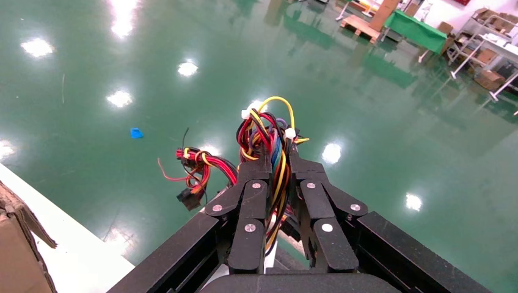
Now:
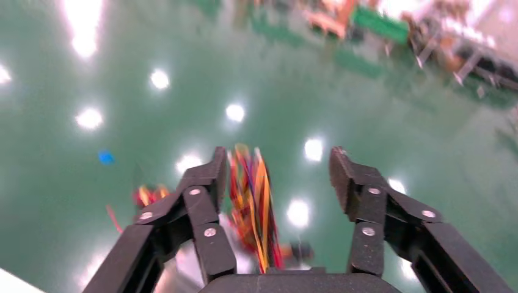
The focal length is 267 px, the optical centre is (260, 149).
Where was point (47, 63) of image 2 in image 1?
[90, 42]
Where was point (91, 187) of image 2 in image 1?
[119, 159]
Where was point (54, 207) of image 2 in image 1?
[85, 172]
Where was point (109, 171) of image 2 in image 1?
[136, 146]
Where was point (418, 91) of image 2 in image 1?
[448, 105]
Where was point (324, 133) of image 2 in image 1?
[344, 137]
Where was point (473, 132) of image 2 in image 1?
[502, 153]
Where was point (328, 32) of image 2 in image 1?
[361, 35]
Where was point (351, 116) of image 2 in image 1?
[373, 122]
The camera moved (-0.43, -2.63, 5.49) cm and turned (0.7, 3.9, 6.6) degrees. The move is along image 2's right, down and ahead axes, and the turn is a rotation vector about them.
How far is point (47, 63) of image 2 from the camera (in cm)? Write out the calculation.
Same point in image 1: (90, 42)
Lens distortion: small
Without the rotation = (90, 42) rotated by (-0.7, -3.9, -6.6) degrees = (52, 63)
Disparity in x = 52 − 47 = 5 px, too small to triangulate
Estimated depth ≈ 184.5 cm
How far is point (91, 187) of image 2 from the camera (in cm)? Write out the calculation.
Same point in image 1: (119, 159)
Lens distortion: small
Without the rotation = (119, 159) rotated by (-0.7, -3.9, -6.6) degrees = (97, 181)
Disparity in x = 97 − 91 = 6 px, too small to triangulate
Estimated depth ≈ 129.1 cm
